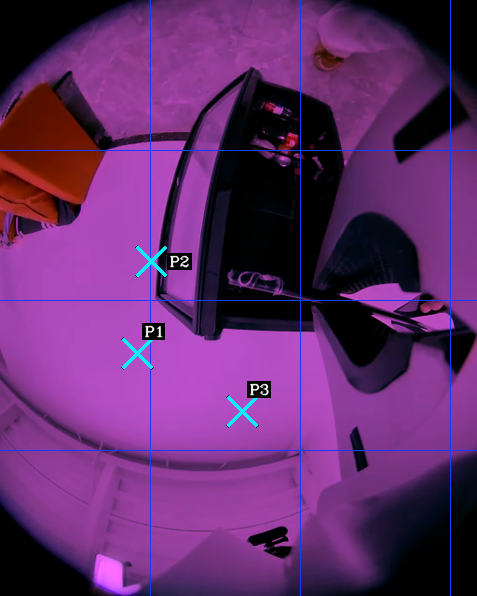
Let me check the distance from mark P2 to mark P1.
Roughly 513mm.
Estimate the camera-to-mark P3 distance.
Roughly 832mm.
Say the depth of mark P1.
Roughly 655mm.
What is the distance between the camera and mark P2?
Roughly 613mm.
